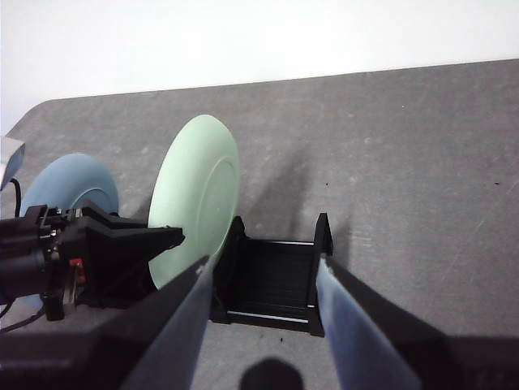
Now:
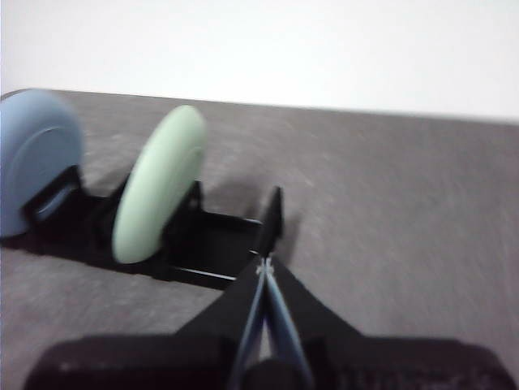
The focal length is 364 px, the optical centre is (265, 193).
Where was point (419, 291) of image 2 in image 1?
[491, 307]
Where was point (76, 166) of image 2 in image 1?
[115, 212]
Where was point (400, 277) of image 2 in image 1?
[468, 291]
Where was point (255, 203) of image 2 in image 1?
[299, 215]
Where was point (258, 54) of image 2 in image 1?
[272, 27]
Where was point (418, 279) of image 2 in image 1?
[488, 292]
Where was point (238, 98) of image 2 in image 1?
[258, 77]
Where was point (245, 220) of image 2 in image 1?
[292, 243]
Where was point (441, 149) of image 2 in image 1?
[499, 108]
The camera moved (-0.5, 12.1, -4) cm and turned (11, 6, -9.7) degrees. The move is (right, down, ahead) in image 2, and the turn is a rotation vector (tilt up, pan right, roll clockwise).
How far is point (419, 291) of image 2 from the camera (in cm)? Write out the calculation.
Same point in image 1: (491, 307)
Lens distortion: small
Corrected for the turn = (491, 307) rotated by (-11, -6, 9.7) degrees = (430, 416)
Parallax in y = 416 - 291 = 125 px
Pixels from centre = 416 - 193 = 223 px
Depth = (focal length * move down - pixels from centre * move ahead) / parallax = (364 * 12.1 - 223 * (-4)) / 125 = (4404.4 - (-892)) / 125 = 5296.4 / 125 = 42.4 cm
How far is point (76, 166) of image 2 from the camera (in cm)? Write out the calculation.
Same point in image 1: (115, 212)
Lens distortion: small
Corrected for the turn = (115, 212) rotated by (-11, -6, 9.7) degrees = (57, 255)
Parallax in y = 255 - 166 = 89 px
Pixels from centre = 255 - 193 = 62 px
Depth = (focal length * move down - pixels from centre * move ahead) / parallax = (364 * 12.1 - 62 * (-4)) / 89 = (4404.4 - (-248)) / 89 = 4652.4 / 89 = 52.3 cm
